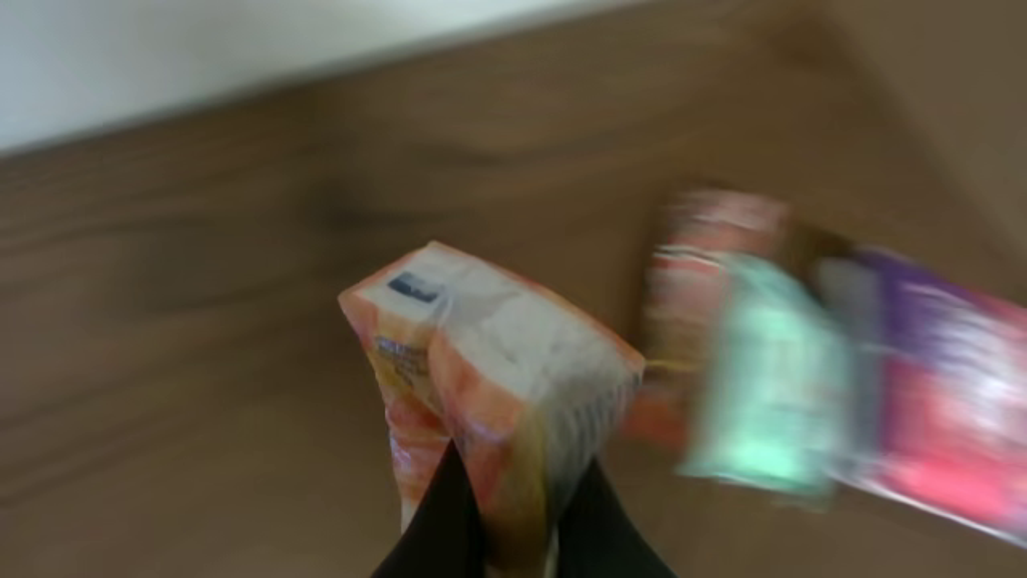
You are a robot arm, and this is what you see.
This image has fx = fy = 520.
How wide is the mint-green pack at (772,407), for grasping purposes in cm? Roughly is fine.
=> Approximately 7 cm
